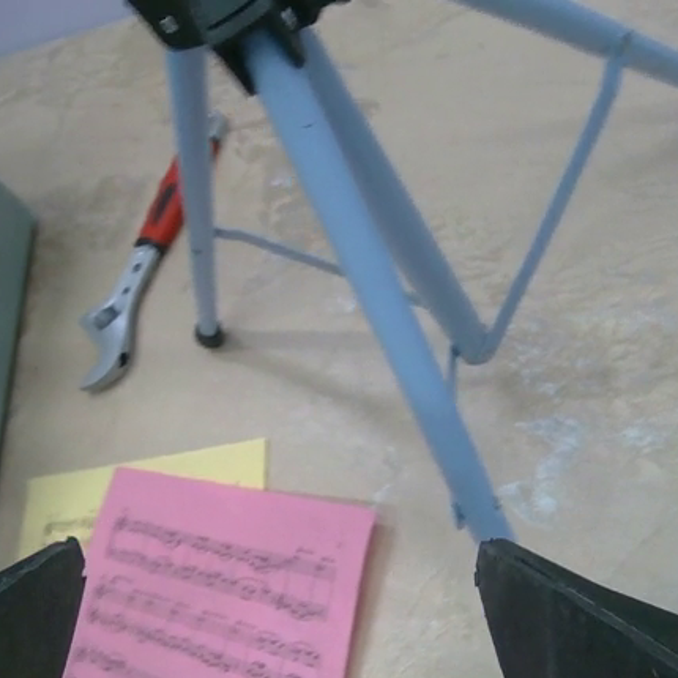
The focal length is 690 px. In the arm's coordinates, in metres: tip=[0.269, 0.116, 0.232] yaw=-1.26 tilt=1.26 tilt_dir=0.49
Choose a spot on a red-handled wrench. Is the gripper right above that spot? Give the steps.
Red-handled wrench: at (109, 322)
Where the gripper would land: (521, 652)
Error right in the image ≈ -0.271 m
Error up in the image ≈ 0.258 m
Image right, in the arm's axes = (cos(yaw), sin(yaw)) = (cos(-1.26), sin(-1.26)) = (0.306, -0.952)
Image up, in the arm's axes = (-sin(yaw), cos(yaw)) = (0.952, 0.306)
Move = error right × image right + error up × image up = -0.271 × (0.306, -0.952) + 0.258 × (0.952, 0.306) = (0.163, 0.337) m
Target = tip + move = (0.269, 0.116) + (0.163, 0.337) = (0.432, 0.453) m
Length of the move = √(0.163² + 0.337²) = 0.374 m
Lined up (within 0.02 m)? 0.374 ≥ 0.02, so no
